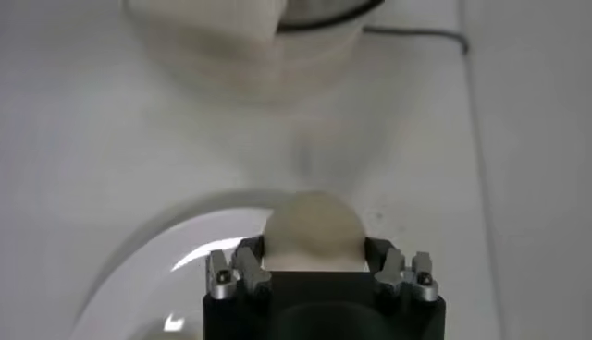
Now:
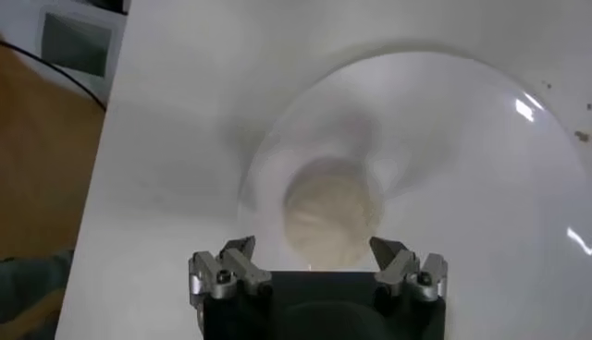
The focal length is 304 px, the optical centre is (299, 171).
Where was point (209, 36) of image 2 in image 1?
[21, 226]
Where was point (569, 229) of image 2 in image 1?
hidden
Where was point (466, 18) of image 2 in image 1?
[265, 165]
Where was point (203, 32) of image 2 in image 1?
[15, 223]
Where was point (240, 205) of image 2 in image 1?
out of view
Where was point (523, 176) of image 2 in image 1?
hidden
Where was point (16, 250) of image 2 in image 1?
out of view
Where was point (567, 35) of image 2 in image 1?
[347, 163]
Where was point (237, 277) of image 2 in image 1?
on the gripper
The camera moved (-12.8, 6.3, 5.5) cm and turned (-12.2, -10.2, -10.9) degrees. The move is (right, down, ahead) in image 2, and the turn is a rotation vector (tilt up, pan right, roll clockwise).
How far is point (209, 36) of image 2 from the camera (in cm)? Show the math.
Match in image 1: (21, 226)
Lens distortion: small
Corrected for the turn = (21, 226) rotated by (12.2, 10.2, 10.9) degrees = (108, 116)
Disparity in x = 108 - 209 = -101 px
Pixels from centre = 108 - 299 = -191 px
Depth = (focal length * move right - pixels from centre * move ahead) / disparity = (304 * (-12.8) - (-191) * 5.5) / (-101) = (-3891.2 - (-1050.5)) / (-101) = -2840.7 / (-101) = 28.1 cm
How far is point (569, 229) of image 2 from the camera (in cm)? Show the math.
Match in image 1: hidden, so can't triangulate
Depth by eye ≈ 27.9 cm
